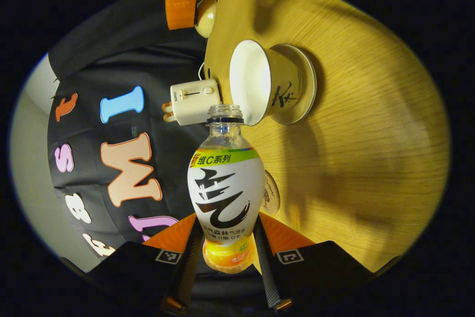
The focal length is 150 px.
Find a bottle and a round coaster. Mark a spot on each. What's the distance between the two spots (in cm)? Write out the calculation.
Bottle: at (225, 169), depth ≈ 8.7 cm
Round coaster: at (271, 202), depth ≈ 26.0 cm
Offset across the image ≈ 12.7 cm
Depth offset = 26.0 - 8.7 = 17.3 cm
Total distance = √(offset across the image² + depth offset²) = √(12.7² + 17.3²) = 21.5 cm
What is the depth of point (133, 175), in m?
0.607
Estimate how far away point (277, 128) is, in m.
0.201
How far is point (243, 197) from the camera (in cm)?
8.9
